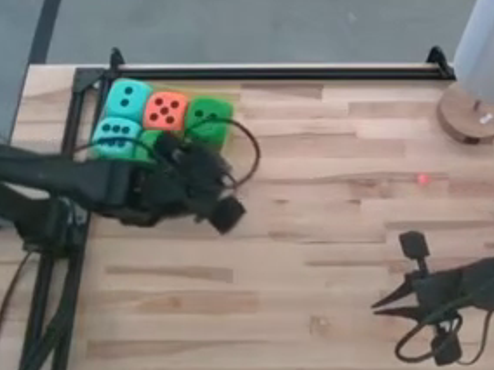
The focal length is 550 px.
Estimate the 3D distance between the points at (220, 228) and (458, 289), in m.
0.367
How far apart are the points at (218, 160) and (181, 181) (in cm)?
10.3
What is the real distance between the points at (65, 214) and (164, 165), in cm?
19.4
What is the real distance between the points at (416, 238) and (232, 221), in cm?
28.0
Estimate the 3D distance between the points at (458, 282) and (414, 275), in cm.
6.1
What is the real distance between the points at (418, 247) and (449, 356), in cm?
15.0
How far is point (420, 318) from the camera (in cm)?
77.0
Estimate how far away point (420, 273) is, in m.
0.779
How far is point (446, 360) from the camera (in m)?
0.740
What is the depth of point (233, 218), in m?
0.856
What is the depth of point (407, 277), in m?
0.787
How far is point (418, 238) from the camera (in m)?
0.790
